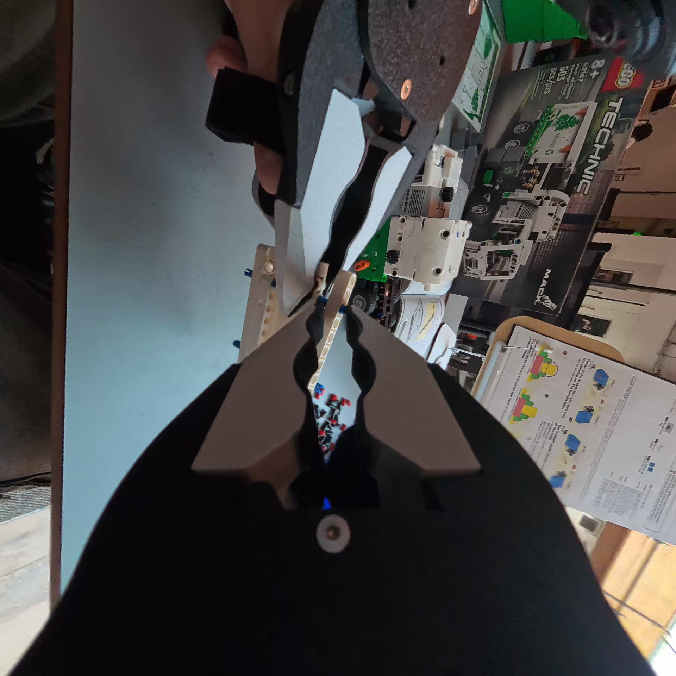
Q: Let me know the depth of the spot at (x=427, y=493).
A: 62 mm
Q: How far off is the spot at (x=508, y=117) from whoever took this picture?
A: 456 mm
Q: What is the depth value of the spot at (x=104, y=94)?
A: 130 mm
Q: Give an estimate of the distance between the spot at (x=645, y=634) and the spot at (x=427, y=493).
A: 8447 mm
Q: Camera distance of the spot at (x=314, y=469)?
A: 210 mm
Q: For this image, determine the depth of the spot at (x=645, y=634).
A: 4710 mm
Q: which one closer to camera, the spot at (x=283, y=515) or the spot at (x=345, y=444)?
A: The spot at (x=283, y=515)
